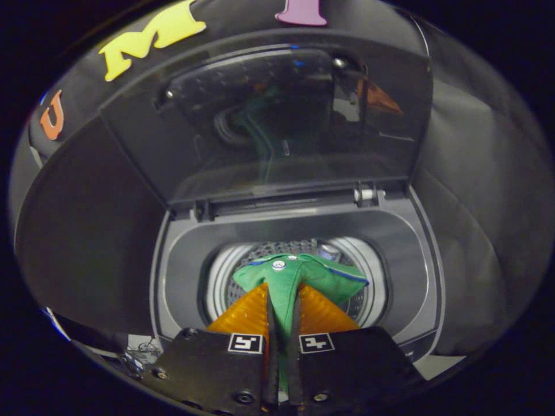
| measured depth of the green garment @ x=292, y=274 | 13 cm |
| lens-to-top-loading washing machine @ x=182, y=254 distance | 24 cm |
| direct distance the green garment @ x=292, y=274–the point at x=205, y=158 | 16 cm |
| the top-loading washing machine @ x=182, y=254 to the point at x=126, y=201 dist | 15 cm |
